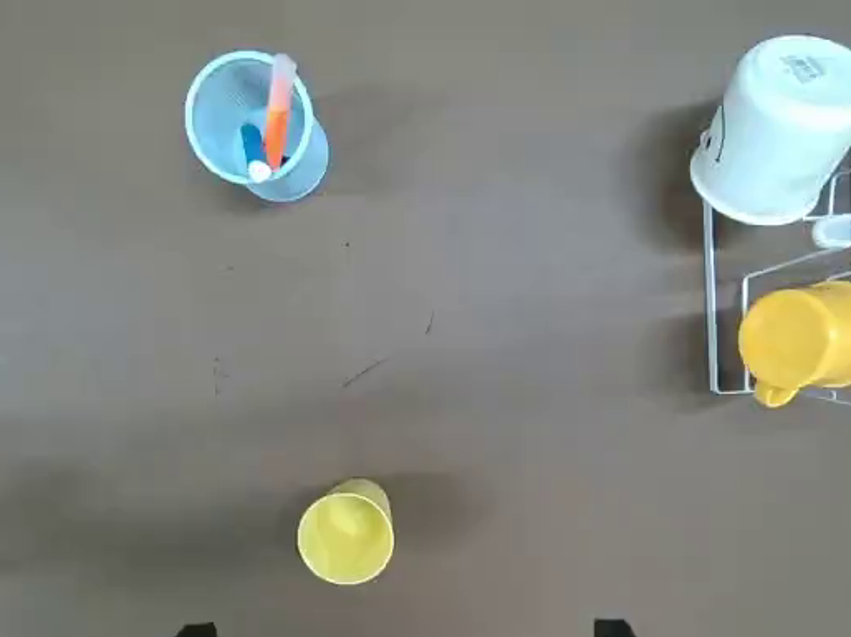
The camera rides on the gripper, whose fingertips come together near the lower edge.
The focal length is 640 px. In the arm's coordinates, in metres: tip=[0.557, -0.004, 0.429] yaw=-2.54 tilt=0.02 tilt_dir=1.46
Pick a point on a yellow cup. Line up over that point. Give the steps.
Yellow cup: at (348, 533)
Spot straight below the gripper: (445, 400)
Gap right in the image ≈ -0.086 m
Gap up in the image ≈ -0.116 m
Image right, in the arm's axes = (cos(yaw), sin(yaw)) = (cos(-2.54), sin(-2.54)) = (-0.824, -0.566)
Image up, in the arm's axes = (-sin(yaw), cos(yaw)) = (0.566, -0.824)
Move = gap right × image right + gap up × image up = -0.086 × (-0.824, -0.566) + (-0.116) × (0.566, -0.824) = (0.005, 0.144) m
Target = tip + move = (0.557, -0.004) + (0.005, 0.144) = (0.562, 0.140) m
Distance to move = √(0.005² + 0.144²) = 0.144 m
Lined up before the move (within 0.02 m)? 0.144 ≥ 0.02, so no
